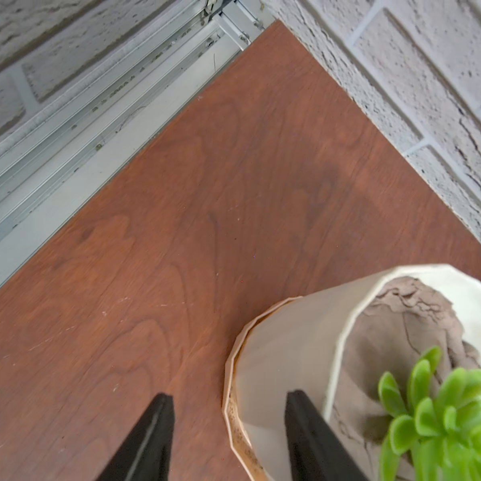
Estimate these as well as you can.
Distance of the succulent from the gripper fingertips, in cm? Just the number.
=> 9.0
